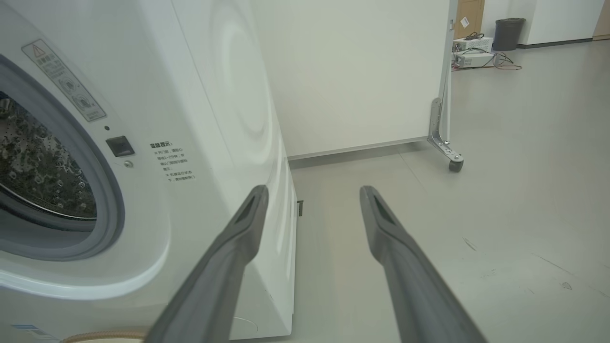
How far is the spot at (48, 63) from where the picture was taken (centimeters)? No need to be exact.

20

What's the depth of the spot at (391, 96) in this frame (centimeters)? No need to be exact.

93

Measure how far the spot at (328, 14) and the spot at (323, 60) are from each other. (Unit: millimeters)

141

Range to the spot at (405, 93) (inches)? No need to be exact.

36

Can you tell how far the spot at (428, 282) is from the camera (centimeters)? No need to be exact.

6

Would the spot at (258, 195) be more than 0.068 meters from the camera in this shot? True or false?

True.

